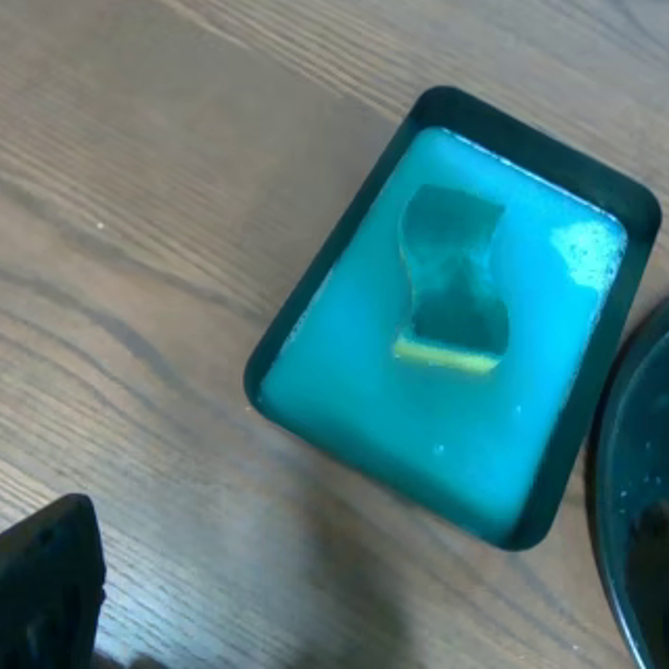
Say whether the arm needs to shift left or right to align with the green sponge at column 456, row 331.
Right.
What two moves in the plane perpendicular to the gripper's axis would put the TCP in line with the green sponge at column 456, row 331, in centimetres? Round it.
Right: 5 cm, down: 13 cm.
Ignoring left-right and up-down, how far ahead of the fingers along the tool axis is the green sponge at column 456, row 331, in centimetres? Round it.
29 cm.
